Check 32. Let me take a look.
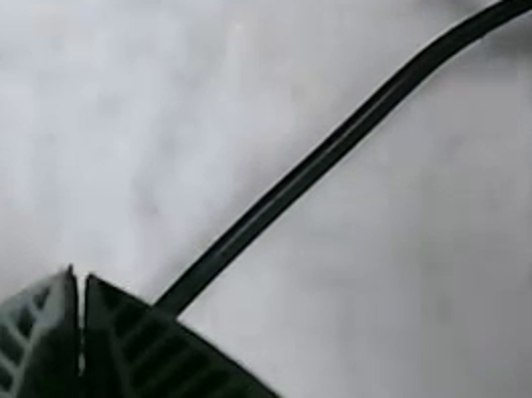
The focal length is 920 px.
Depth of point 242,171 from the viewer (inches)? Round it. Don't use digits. six inches
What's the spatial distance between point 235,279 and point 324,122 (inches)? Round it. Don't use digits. one inch
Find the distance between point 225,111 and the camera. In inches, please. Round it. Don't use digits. six inches
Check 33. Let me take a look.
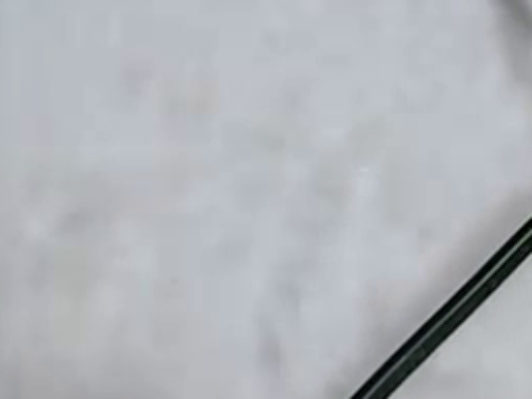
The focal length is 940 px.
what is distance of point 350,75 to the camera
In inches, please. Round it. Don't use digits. seven inches
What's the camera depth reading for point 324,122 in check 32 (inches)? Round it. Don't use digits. six inches
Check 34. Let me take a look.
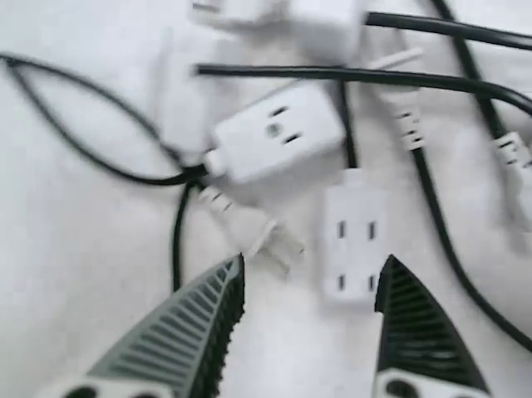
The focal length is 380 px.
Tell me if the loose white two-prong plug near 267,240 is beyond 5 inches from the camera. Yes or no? yes
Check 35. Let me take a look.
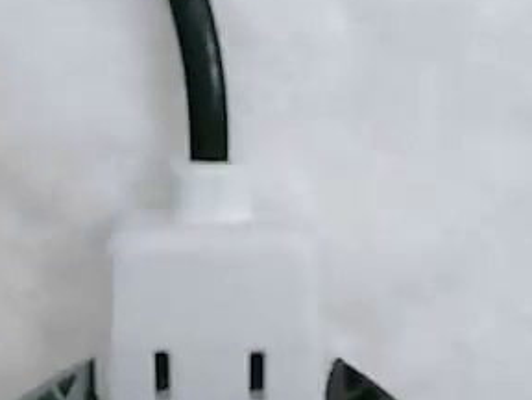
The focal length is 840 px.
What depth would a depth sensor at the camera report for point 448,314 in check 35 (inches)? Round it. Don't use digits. five inches
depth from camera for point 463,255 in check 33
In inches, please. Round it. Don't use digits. six inches
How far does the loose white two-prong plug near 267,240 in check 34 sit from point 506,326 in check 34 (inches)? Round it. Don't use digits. four inches
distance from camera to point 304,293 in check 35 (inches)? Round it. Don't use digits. four inches
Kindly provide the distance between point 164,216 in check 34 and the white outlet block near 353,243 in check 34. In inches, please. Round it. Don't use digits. three inches
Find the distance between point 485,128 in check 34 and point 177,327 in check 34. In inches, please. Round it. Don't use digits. five inches
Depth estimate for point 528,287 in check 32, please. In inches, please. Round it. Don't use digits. six inches
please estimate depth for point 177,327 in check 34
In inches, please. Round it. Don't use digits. four inches
